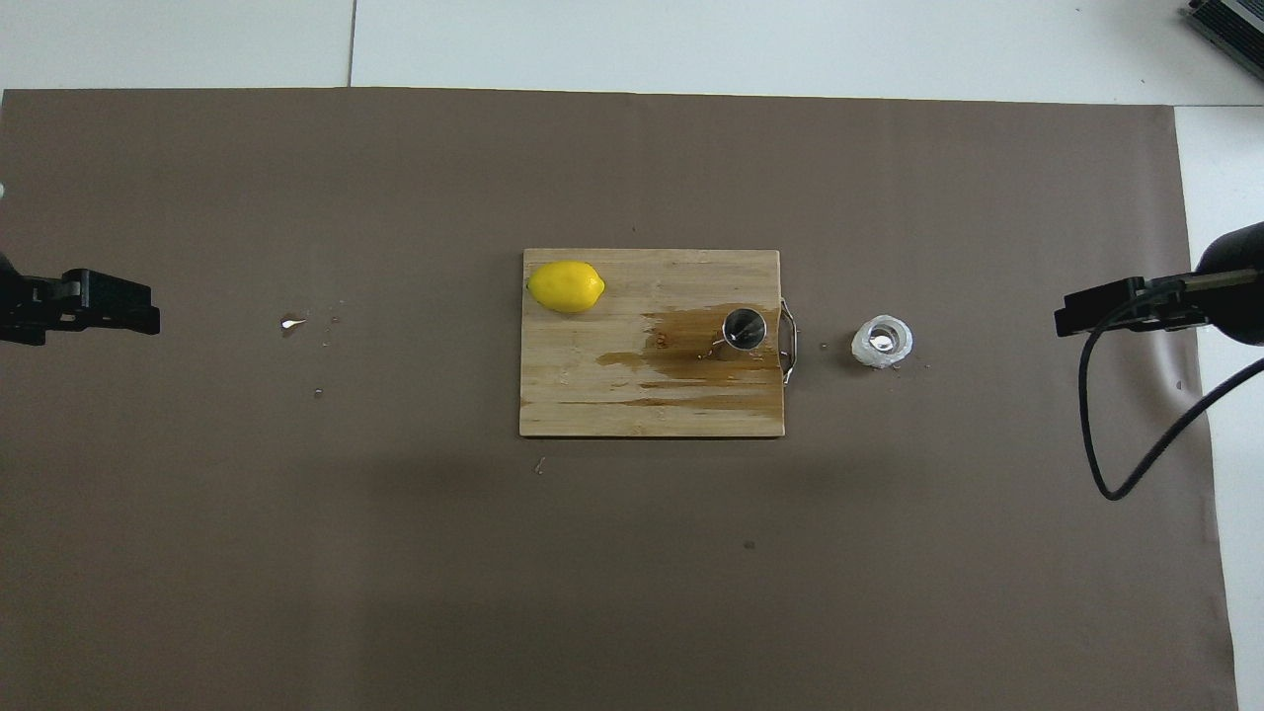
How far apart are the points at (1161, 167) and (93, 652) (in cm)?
151.3
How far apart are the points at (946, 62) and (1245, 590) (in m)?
0.784
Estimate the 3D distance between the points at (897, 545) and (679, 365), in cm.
35.5
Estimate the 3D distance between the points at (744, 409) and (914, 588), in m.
0.309
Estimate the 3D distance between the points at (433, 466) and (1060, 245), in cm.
87.2
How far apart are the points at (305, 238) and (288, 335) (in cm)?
13.0
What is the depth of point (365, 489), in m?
0.852
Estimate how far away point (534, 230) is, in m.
0.900
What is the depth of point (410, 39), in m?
0.941
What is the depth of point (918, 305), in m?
0.893
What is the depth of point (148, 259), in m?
0.890
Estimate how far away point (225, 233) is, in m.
0.895
